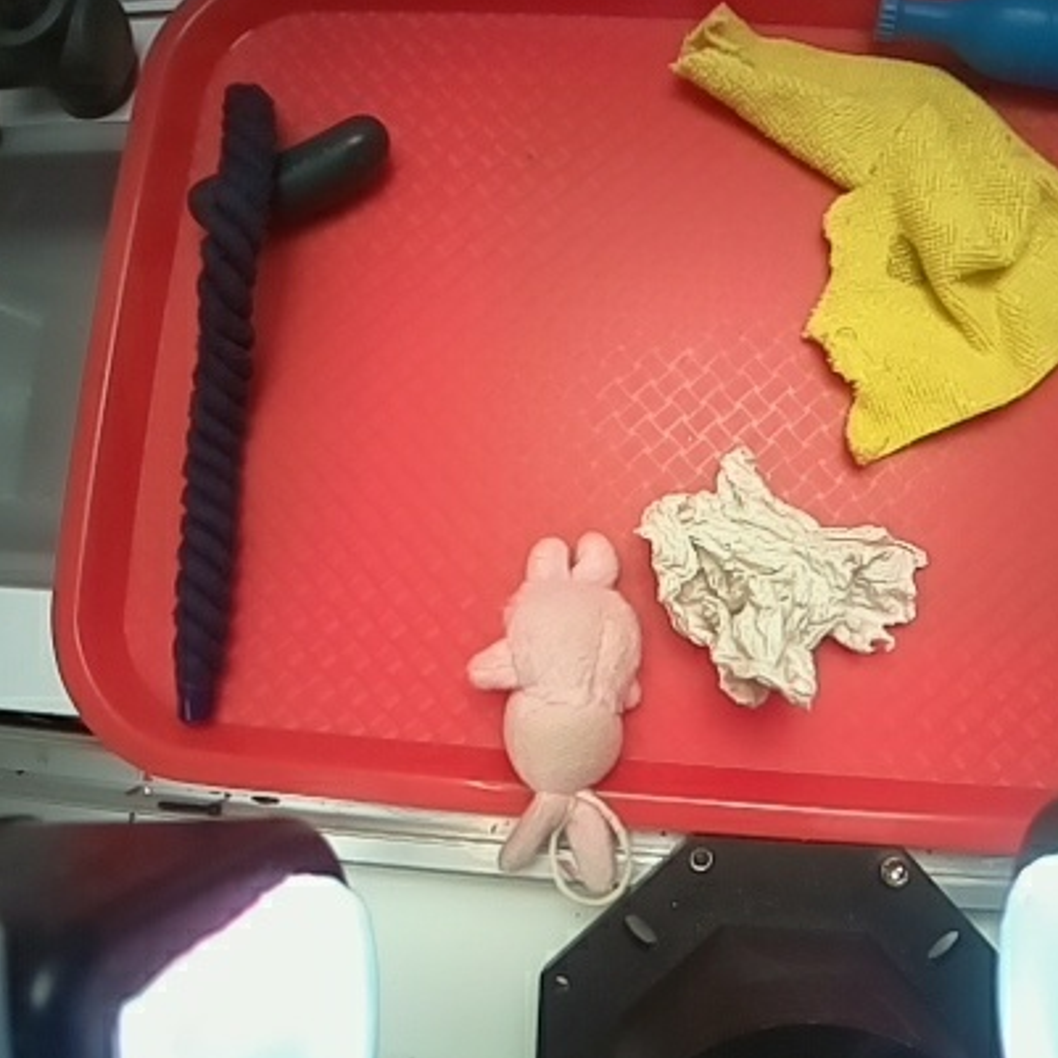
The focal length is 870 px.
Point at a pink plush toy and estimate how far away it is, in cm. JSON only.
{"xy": [568, 682], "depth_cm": 24.9}
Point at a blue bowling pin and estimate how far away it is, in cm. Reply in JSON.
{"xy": [1048, 32], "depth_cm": 28.9}
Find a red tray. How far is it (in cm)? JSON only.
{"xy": [645, 312], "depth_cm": 30.3}
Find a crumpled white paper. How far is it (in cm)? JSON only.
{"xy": [777, 579], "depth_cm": 26.0}
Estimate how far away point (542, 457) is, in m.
0.300
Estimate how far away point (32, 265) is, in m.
0.322
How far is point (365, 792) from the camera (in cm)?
28.0
